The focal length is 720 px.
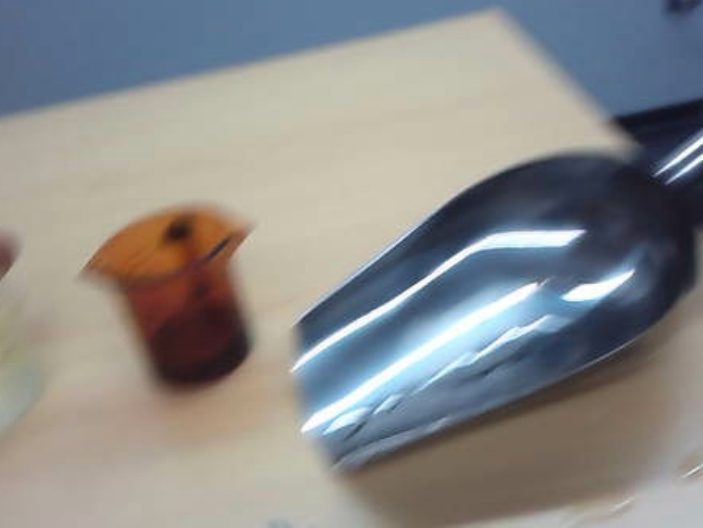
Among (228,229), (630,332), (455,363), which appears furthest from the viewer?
(228,229)

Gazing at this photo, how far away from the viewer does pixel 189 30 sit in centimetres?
149.7

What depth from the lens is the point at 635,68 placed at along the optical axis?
1836 mm

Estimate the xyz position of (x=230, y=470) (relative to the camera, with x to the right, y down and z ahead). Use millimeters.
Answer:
(-48, 82, 287)

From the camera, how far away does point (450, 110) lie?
20.66 inches

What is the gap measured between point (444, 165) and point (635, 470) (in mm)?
248

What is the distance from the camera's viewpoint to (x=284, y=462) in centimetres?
28.5

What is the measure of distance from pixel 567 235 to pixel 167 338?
17.8cm

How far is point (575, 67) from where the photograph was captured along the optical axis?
1791mm

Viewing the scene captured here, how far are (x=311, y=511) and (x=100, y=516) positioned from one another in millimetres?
84

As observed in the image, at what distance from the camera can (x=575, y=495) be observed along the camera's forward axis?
25.0cm

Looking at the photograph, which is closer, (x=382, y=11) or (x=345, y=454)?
(x=345, y=454)

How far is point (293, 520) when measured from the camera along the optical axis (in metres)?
0.262

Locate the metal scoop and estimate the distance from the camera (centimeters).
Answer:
[499,313], 30.1 centimeters

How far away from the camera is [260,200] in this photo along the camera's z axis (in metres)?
0.462

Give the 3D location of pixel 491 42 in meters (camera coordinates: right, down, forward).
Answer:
(0.120, -0.190, 0.620)

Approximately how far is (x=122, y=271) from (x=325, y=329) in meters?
0.094

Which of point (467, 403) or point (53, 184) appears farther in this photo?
point (53, 184)
